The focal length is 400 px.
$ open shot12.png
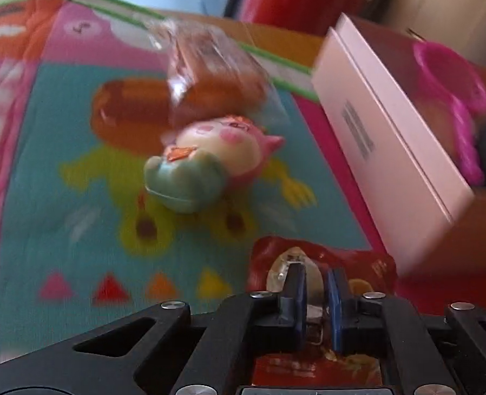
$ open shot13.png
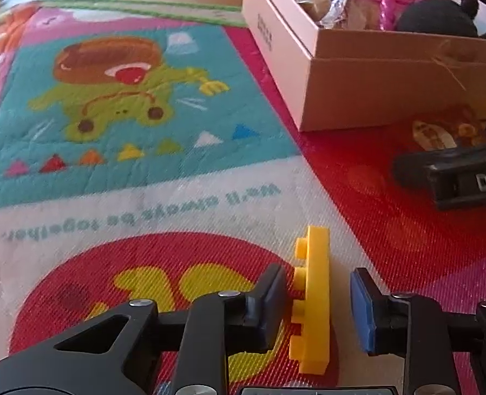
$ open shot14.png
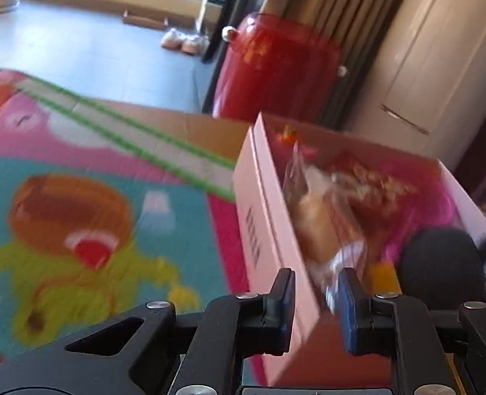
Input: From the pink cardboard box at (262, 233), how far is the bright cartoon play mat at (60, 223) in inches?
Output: 5.3
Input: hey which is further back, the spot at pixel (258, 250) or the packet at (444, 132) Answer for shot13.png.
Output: packet at (444, 132)
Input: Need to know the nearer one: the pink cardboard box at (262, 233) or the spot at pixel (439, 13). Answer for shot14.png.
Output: pink cardboard box at (262, 233)
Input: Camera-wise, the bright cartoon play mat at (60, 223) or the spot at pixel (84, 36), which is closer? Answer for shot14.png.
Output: bright cartoon play mat at (60, 223)
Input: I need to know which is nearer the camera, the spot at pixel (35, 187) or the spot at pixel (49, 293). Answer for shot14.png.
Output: spot at pixel (49, 293)
